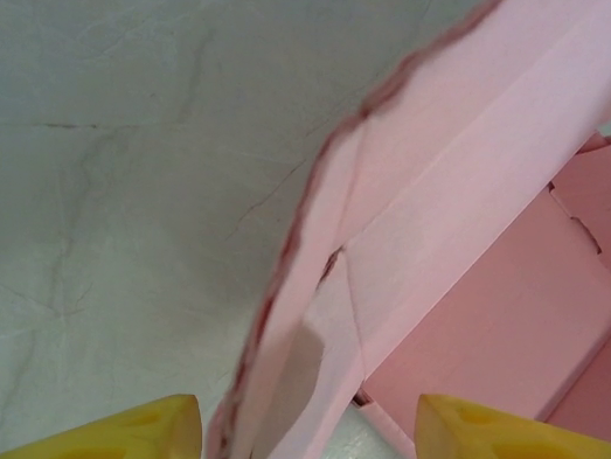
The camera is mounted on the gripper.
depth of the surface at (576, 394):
228 millimeters
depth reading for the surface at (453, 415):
77 millimeters
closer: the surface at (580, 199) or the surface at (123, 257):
the surface at (123, 257)
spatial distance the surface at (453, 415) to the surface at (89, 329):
138 millimeters
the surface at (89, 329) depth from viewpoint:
167 millimeters
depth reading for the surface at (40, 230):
164 millimeters
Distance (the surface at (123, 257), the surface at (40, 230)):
30 millimeters
